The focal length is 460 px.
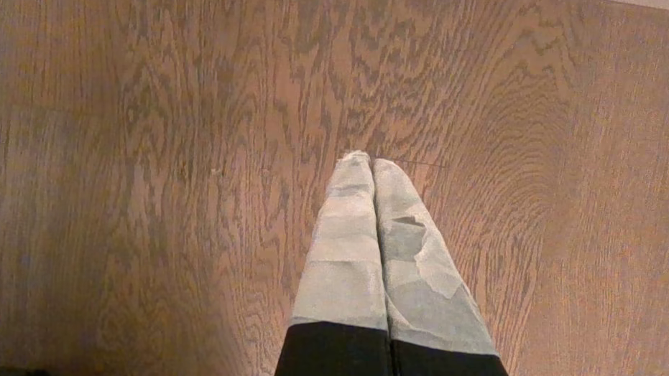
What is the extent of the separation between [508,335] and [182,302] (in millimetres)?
397

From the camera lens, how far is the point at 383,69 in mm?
531

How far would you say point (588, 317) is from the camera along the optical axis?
571 millimetres

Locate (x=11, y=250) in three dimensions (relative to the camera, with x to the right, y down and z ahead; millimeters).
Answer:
(-379, 73, 529)

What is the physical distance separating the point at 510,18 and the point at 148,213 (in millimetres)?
473

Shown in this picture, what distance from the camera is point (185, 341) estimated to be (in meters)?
0.547

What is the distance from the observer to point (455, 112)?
0.539 metres

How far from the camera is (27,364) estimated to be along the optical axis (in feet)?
1.776

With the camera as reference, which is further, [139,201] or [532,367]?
[532,367]

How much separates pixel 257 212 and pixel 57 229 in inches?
9.22

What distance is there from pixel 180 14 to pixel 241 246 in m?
0.272

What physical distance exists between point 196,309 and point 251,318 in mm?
66

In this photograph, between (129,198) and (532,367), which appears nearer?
(129,198)

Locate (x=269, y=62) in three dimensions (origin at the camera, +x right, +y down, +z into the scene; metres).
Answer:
(-0.074, -0.143, 0.525)

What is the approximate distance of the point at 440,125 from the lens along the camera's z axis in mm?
539

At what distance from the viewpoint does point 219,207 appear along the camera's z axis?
535 mm

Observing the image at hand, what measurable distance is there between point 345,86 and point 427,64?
0.098 meters

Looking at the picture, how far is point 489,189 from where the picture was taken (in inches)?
21.62

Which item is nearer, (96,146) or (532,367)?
(96,146)

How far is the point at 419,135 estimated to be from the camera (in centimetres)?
53.9

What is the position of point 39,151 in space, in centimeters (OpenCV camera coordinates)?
(-33.9, -4.2, 52.1)
